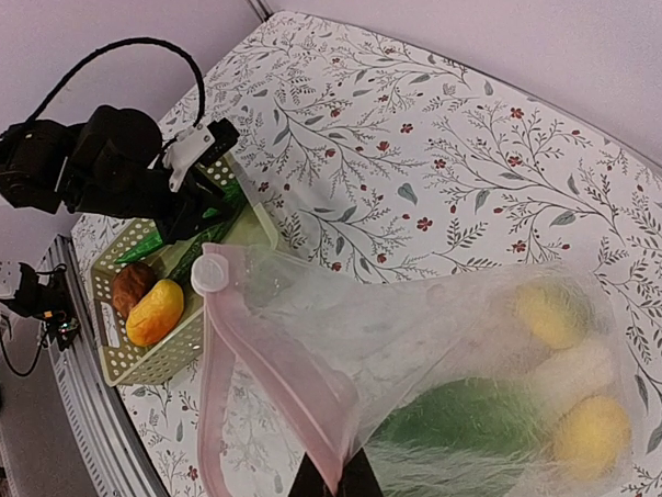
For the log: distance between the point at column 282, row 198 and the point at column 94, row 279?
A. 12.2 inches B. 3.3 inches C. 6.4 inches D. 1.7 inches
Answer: A
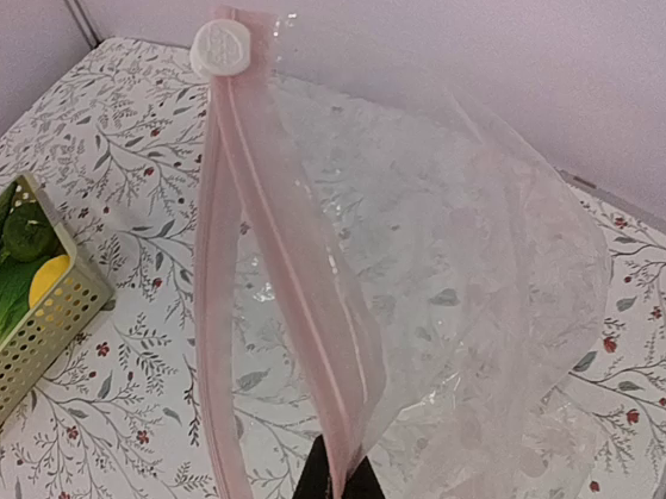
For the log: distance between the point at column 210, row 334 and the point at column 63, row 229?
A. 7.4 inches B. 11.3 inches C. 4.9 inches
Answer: A
